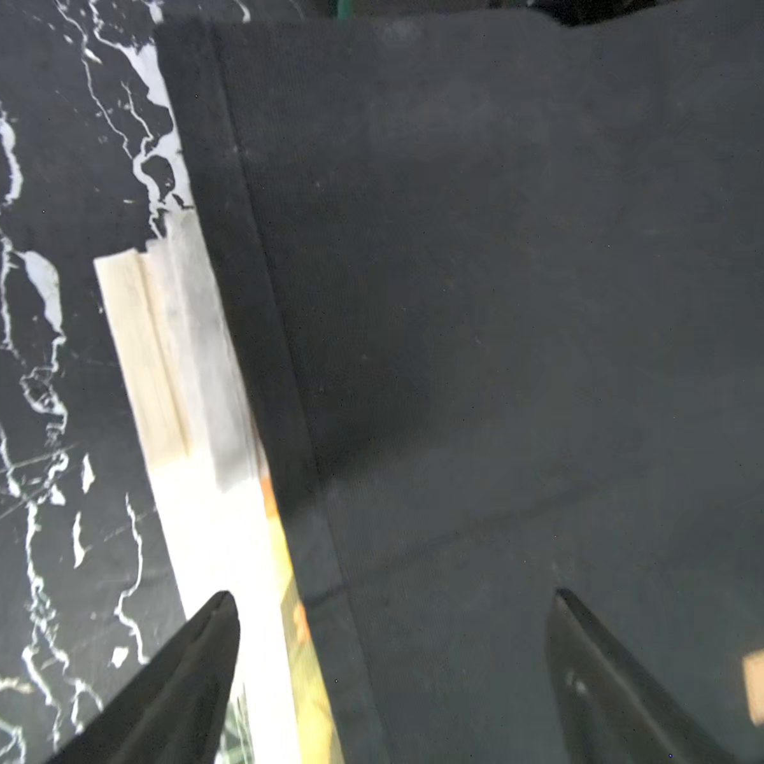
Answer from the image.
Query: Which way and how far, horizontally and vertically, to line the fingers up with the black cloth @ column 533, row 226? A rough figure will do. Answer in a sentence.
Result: You point straight at the black cloth @ column 533, row 226 after moving 5 cm right and 6 cm up.
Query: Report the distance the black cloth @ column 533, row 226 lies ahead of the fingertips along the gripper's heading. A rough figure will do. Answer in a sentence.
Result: The along-axis distance from the fingertips to the black cloth @ column 533, row 226 works out to 9 cm.
